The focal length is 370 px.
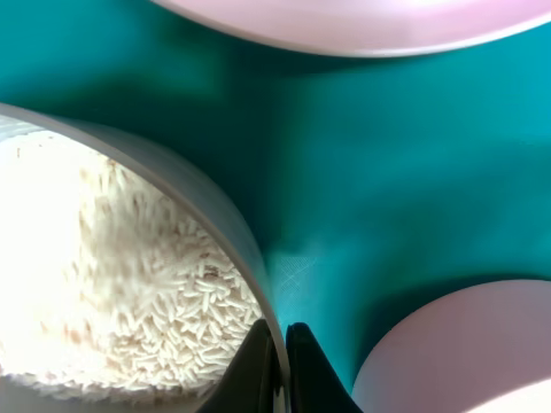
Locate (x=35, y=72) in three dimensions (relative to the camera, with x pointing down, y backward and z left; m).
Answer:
(-0.036, -0.100, 0.065)

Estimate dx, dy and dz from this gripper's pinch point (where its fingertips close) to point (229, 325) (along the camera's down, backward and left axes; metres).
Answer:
(0.004, -0.024, 0.016)

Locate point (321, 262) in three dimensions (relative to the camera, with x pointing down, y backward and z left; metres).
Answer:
(0.018, -0.122, -0.015)

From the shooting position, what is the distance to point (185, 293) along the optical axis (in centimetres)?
11.7

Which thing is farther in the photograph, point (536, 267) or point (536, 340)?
point (536, 267)

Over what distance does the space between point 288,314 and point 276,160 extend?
0.056 metres

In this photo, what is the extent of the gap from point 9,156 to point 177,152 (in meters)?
0.046

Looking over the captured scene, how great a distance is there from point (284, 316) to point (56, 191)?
0.082m

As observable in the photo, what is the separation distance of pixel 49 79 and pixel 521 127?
133 millimetres

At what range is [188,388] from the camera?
0.421 feet

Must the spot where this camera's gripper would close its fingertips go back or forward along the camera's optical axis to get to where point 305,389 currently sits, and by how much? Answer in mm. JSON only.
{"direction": "back", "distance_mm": 34}

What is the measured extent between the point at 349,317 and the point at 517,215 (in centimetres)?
6.4

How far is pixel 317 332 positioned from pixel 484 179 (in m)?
0.075

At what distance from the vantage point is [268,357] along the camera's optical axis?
7.4cm

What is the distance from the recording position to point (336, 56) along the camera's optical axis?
0.099 meters

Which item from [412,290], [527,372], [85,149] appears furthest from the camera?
[412,290]

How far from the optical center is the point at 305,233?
11.8 cm

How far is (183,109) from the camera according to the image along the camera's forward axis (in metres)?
0.104

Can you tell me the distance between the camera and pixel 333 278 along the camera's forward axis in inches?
4.90

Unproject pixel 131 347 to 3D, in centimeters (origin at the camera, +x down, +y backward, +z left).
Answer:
(4.7, -12.3, 4.8)

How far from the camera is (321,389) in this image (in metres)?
0.061

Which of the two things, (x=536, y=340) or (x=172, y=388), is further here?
(x=172, y=388)

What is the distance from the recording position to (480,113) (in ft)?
0.341

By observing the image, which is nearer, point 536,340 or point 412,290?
point 536,340

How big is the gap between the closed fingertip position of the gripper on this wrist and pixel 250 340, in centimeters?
1.6

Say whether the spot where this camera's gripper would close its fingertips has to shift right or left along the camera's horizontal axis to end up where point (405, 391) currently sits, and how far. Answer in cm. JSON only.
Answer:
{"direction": "right", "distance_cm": 3.4}

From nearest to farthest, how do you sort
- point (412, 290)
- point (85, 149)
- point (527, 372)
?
1. point (527, 372)
2. point (85, 149)
3. point (412, 290)
